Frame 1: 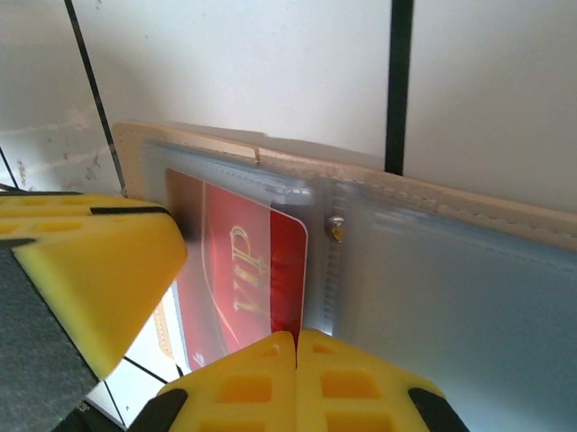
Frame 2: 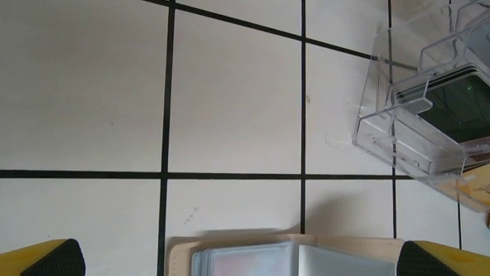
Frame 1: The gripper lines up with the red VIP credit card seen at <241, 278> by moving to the left.
